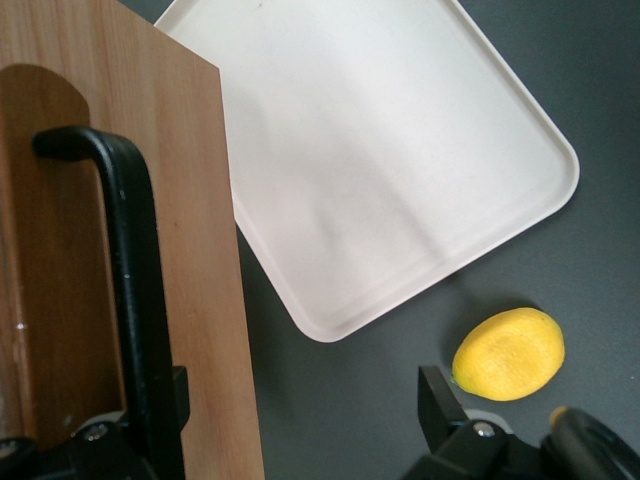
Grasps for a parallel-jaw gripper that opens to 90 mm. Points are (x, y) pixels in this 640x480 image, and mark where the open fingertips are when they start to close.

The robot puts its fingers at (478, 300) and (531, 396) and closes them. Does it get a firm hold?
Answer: Yes

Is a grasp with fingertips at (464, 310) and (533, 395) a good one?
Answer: Yes

